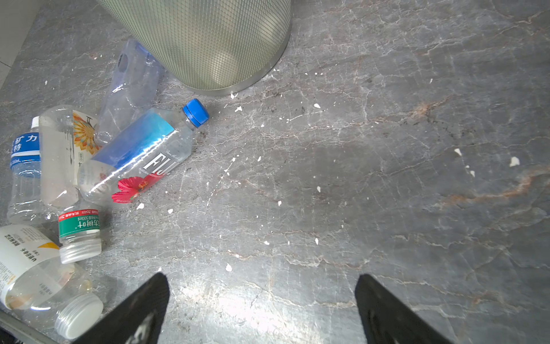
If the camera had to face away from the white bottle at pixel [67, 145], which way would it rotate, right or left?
right
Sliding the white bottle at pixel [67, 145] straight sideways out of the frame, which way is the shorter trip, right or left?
left
